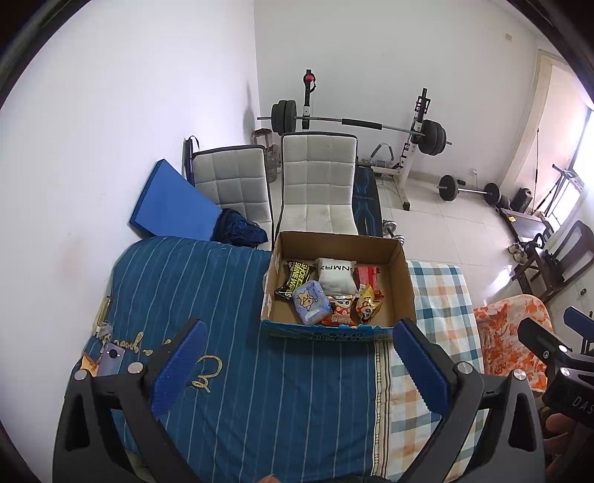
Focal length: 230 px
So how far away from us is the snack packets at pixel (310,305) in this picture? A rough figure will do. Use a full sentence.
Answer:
The camera sees the snack packets at pixel (310,305) at a depth of 0.55 m.
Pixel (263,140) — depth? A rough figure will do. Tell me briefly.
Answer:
The scene depth at pixel (263,140) is 1.95 m.
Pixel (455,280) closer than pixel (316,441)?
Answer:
no
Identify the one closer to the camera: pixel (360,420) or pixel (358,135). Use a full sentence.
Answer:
Of pixel (360,420) and pixel (358,135), nearest the camera position is pixel (360,420).
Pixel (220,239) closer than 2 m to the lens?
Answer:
yes
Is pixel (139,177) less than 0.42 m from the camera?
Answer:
no
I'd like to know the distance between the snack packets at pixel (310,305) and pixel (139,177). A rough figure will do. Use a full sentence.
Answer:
The segment joining the snack packets at pixel (310,305) and pixel (139,177) has a length of 0.77 m.
